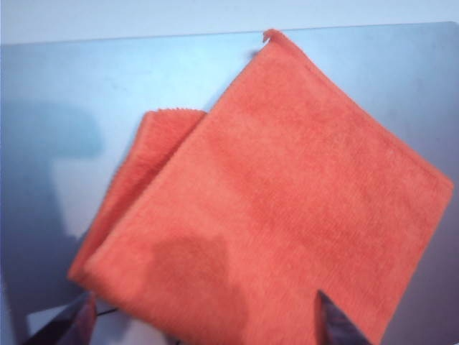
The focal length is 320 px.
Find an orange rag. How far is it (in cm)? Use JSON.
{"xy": [284, 199], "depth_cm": 17.6}
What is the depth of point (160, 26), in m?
0.197
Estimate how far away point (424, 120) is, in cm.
23.2
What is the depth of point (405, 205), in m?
0.193
